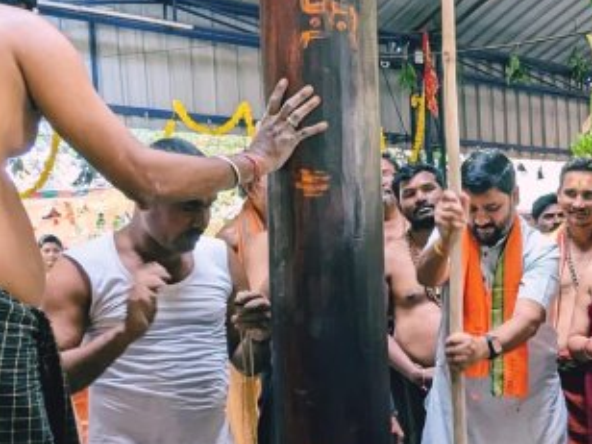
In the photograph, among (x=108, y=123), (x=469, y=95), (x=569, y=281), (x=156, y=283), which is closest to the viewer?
(x=108, y=123)

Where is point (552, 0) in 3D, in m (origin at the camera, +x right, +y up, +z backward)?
(4.39, 3.74, -12.54)

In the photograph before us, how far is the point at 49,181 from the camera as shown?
9.46 m

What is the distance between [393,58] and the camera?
1236 centimetres

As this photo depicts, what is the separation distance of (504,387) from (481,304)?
1.42 ft

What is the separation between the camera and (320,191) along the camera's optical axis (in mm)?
1560

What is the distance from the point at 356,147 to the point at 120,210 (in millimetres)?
8376

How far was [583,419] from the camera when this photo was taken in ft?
13.0

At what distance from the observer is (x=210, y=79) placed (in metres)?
11.3

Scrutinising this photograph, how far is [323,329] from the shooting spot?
4.96 ft

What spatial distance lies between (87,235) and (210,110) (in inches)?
111

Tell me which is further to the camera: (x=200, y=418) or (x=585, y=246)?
(x=585, y=246)

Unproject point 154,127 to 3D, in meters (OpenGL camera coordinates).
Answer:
(-1.79, 1.22, -10.77)

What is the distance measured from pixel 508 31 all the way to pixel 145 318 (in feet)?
38.4

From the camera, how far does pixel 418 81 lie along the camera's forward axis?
1244 cm

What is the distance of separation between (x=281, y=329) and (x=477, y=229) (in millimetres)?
2455

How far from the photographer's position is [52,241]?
7.83m

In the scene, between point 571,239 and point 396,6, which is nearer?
point 571,239

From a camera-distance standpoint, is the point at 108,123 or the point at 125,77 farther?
the point at 125,77

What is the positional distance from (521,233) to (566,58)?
12400mm

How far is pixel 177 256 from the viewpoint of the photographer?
120 inches

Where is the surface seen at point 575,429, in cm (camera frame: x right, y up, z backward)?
(158, -117, -397)

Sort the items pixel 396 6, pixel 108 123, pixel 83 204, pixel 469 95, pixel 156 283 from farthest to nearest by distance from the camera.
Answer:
pixel 469 95 > pixel 396 6 > pixel 83 204 > pixel 156 283 > pixel 108 123
